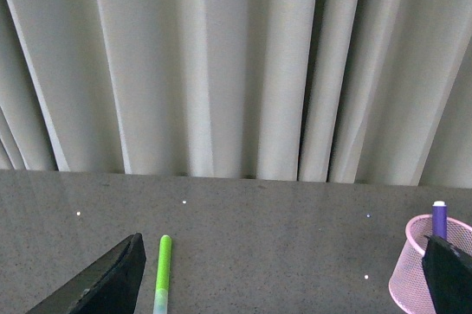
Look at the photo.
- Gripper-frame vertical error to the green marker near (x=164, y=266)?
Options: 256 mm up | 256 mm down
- 256 mm down
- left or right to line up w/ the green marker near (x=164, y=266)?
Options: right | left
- left
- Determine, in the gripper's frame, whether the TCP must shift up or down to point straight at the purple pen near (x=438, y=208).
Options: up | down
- down
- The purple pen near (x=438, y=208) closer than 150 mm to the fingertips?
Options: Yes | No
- No
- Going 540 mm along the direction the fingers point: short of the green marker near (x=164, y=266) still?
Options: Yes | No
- No
